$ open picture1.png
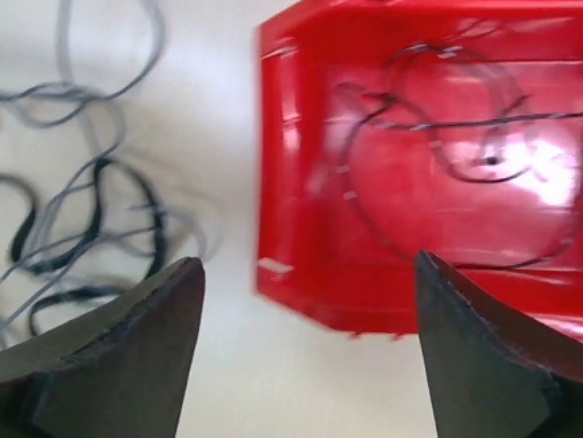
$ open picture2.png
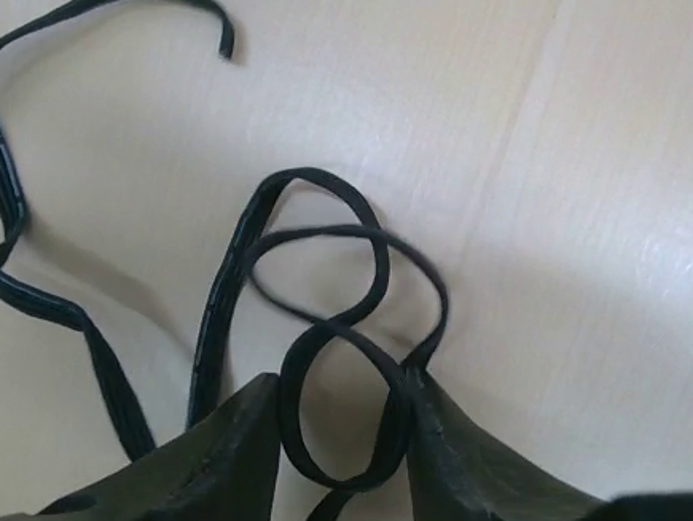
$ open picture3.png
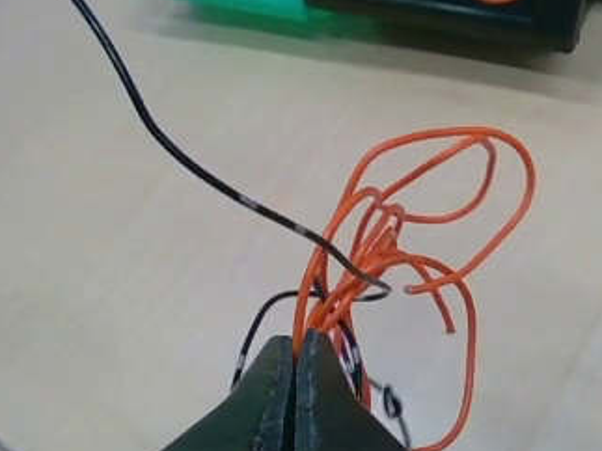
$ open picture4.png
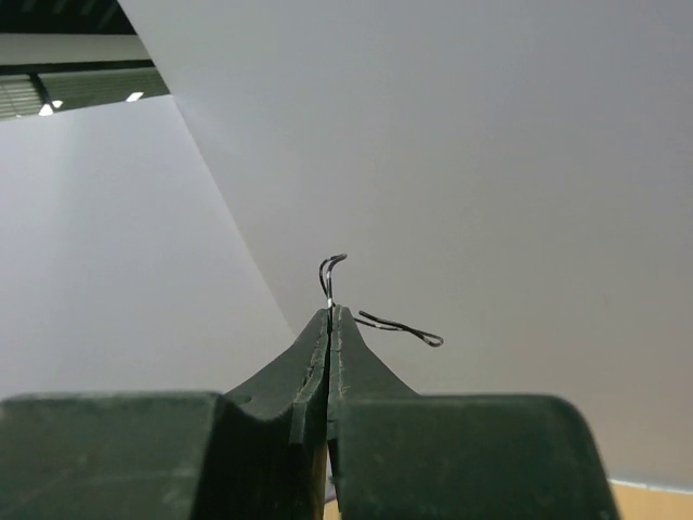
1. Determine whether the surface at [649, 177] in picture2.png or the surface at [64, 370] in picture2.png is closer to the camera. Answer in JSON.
{"value": "surface at [649, 177] in picture2.png"}
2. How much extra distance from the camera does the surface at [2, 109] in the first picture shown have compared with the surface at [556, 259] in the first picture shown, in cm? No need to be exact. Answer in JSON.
{"value_cm": 5}
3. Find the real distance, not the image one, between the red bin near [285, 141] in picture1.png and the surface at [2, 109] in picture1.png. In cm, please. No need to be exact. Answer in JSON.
{"value_cm": 17}
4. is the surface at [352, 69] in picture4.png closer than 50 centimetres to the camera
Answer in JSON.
{"value": false}
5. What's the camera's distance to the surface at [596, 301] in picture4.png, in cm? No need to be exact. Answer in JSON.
{"value_cm": 58}
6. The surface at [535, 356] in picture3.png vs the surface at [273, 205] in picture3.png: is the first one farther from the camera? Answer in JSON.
{"value": false}
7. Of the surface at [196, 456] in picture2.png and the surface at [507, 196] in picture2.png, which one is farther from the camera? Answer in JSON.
{"value": "surface at [507, 196] in picture2.png"}
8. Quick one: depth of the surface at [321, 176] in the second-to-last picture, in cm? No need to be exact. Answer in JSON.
{"value_cm": 31}
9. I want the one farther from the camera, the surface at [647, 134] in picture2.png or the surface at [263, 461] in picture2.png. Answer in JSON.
{"value": "surface at [647, 134] in picture2.png"}
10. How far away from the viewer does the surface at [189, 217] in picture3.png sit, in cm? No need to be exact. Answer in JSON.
{"value_cm": 32}
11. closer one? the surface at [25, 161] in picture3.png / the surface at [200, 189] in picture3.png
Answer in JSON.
{"value": "surface at [200, 189] in picture3.png"}
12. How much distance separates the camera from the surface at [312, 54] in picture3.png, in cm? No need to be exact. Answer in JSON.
{"value_cm": 36}
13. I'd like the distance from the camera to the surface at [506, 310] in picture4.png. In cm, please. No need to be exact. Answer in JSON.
{"value_cm": 67}
